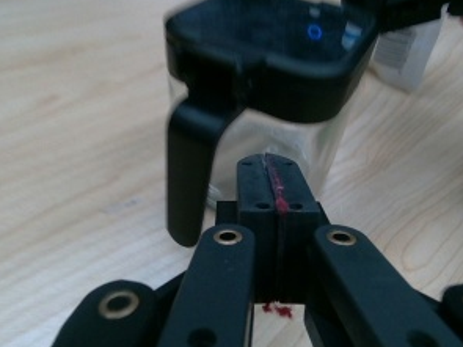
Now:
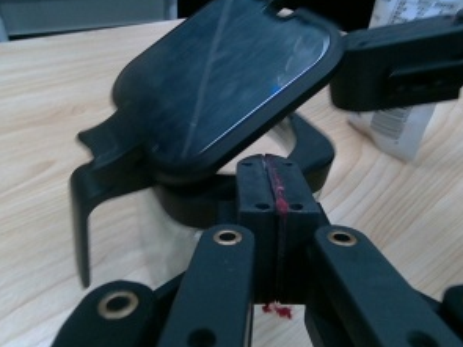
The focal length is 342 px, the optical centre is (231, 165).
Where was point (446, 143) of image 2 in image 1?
[449, 76]
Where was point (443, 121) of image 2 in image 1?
[445, 57]
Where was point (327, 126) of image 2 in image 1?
hidden
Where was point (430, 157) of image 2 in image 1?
[434, 88]
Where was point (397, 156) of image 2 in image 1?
[401, 86]
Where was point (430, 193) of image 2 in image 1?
[434, 119]
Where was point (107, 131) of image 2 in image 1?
moved
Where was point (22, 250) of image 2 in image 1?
[36, 171]
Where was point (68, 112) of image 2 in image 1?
[69, 52]
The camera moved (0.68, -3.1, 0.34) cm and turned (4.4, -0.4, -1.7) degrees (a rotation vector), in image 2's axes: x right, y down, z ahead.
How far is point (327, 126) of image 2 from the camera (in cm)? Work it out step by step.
Match in image 1: hidden, so can't triangulate
Estimated depth ~ 30.5 cm
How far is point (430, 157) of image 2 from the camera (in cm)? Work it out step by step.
Match in image 1: (434, 88)
Lens distortion: small
Without the rotation = (434, 88) rotated by (-4.4, 0.4, 1.7) degrees = (436, 121)
Disparity in y = 121 - 157 = -36 px
Pixels from centre = 121 - 165 = -44 px
Depth = (focal length * move down - pixels from centre * move ahead) / disparity = (342 * (-3.1) - (-44) * 0.34) / (-36) = (-1060.2 - (-14.96)) / (-36) = -1045.24 / (-36) = 29.0 cm
